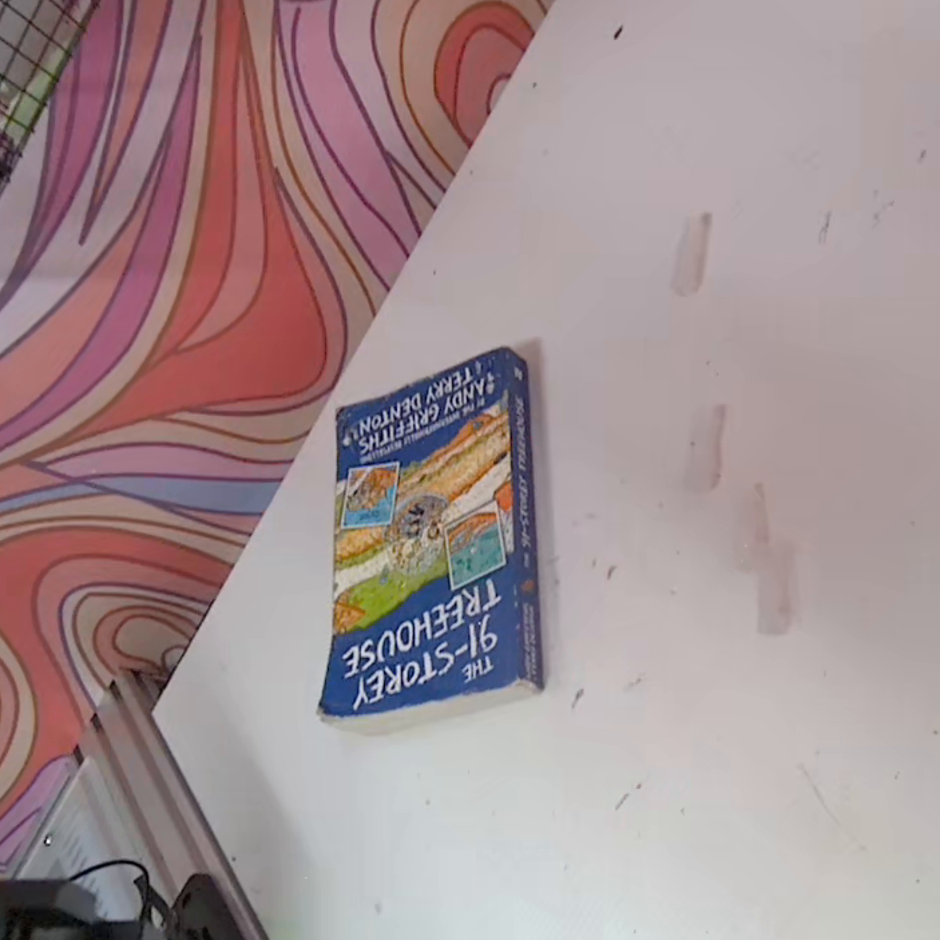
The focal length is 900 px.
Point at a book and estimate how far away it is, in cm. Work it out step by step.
Position in the image: (439, 579)
Edges: (421, 381), (431, 715)
Size in pixels = √((431 − 421)² + (715 − 381)²) = 334 px
Actual size ≈ 20.0 cm
Depth = focal length × actual size ÷ size in pixels = 900 × 20.0 ÷ 334 = 53.9 cm
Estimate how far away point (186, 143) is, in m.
0.612
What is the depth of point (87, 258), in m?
0.604
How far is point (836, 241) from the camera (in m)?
0.462
